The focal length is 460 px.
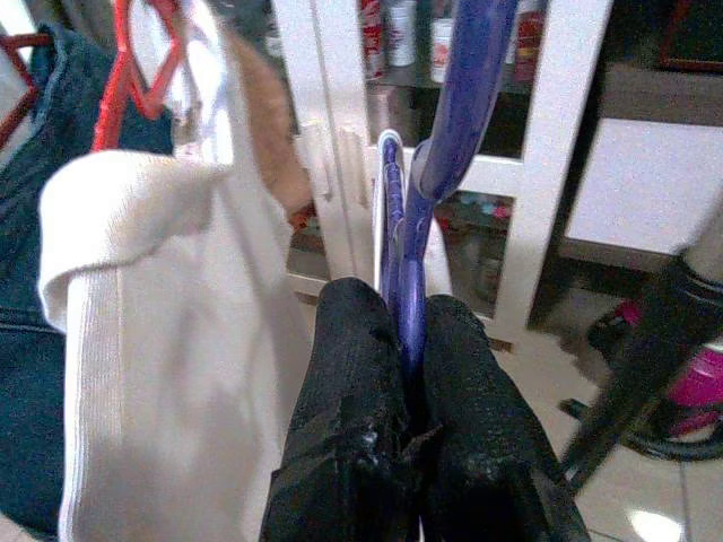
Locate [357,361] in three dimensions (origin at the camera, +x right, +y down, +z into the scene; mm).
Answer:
(-1, 14, 67)

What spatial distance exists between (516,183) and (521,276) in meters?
0.215

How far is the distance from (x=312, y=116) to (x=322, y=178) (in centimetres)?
12.5

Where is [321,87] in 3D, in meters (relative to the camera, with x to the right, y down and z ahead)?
(-0.066, -0.294, 0.753)

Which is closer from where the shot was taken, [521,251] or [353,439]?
[353,439]

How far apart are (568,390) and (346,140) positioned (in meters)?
0.672

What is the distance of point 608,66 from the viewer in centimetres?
62.7

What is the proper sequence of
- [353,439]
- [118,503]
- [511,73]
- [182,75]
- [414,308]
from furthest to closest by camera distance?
[511,73]
[182,75]
[118,503]
[414,308]
[353,439]

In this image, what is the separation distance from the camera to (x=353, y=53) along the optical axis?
690 mm

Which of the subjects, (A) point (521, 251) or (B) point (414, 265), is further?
(A) point (521, 251)

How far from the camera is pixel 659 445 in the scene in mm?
830

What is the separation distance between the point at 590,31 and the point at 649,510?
78.0 centimetres

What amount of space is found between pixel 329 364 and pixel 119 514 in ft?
0.289

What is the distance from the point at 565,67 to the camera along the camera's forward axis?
0.600 meters

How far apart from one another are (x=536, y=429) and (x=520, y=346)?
40.57 inches

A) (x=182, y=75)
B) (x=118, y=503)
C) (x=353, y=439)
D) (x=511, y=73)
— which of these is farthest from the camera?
(x=511, y=73)

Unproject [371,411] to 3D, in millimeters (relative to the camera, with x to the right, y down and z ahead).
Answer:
(1, 19, 60)

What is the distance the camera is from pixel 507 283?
924mm

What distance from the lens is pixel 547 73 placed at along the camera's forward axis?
0.616 metres

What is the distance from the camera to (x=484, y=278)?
99.6 cm

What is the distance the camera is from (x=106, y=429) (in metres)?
0.113

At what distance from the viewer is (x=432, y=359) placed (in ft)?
0.243

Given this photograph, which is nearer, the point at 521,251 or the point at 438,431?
the point at 438,431
